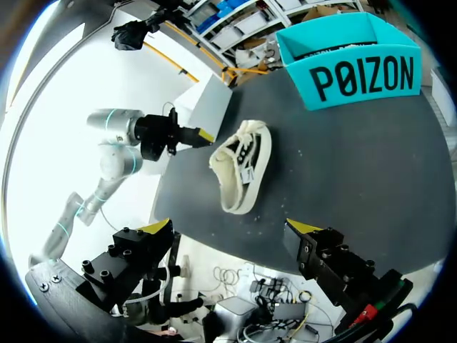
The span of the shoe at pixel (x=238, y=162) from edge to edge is fourteen centimetres.
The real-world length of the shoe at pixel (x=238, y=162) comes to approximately twenty-four centimetres.
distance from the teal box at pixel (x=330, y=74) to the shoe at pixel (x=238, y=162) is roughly twenty-nine centimetres
